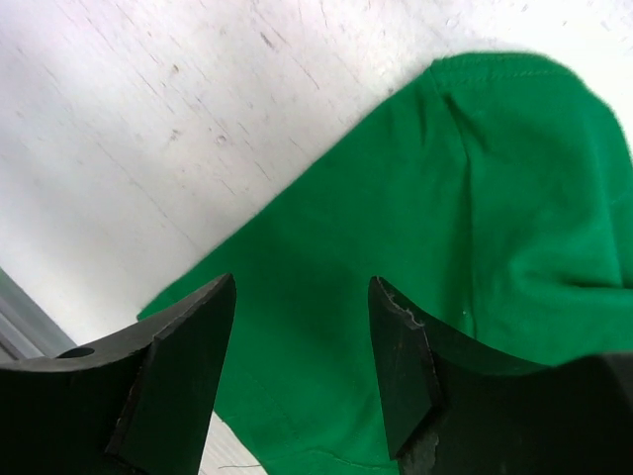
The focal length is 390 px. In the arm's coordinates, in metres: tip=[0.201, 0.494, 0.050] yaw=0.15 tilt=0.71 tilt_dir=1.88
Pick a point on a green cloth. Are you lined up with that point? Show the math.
Green cloth: at (480, 192)
Spot straight below the gripper: (310, 270)
Error right in the picture ≈ 0.068 m
Error up in the picture ≈ 0.036 m
Picture right, in the arm's axes = (cos(yaw), sin(yaw)) = (cos(0.15), sin(0.15)) = (0.989, 0.149)
Picture up, in the arm's axes = (-sin(yaw), cos(yaw)) = (-0.149, 0.989)
Move = error right × picture right + error up × picture up = 0.068 × (0.989, 0.149) + 0.036 × (-0.149, 0.989) = (0.062, 0.046) m
Goal = tip + move = (0.201, 0.494) + (0.062, 0.046) = (0.263, 0.540) m
Length of the move = √(0.062² + 0.046²) = 0.077 m
Lined up (within 0.02 m)? 0.077 ≥ 0.02, so no
